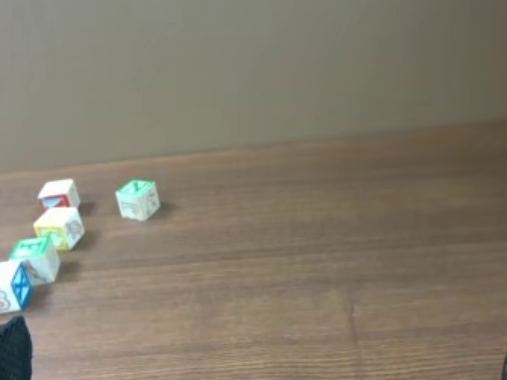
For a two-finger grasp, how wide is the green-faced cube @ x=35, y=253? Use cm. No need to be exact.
3 cm

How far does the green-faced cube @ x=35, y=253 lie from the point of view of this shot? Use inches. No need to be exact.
16 in

